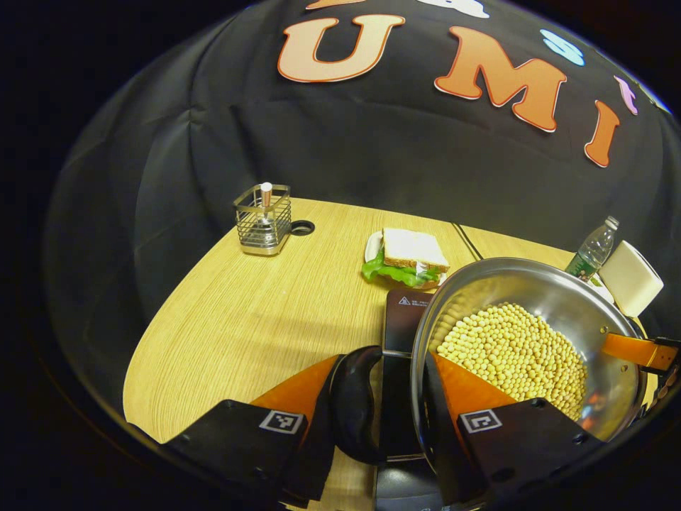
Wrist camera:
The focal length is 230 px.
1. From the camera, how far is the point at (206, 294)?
Maybe 29.9 cm.
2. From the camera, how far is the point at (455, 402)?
Maybe 7.3 cm.
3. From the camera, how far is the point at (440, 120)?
Maybe 41.1 cm.
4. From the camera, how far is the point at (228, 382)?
Maybe 19.0 cm.
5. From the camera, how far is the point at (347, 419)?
Maybe 8.2 cm.
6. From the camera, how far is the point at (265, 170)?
Maybe 63.0 cm.
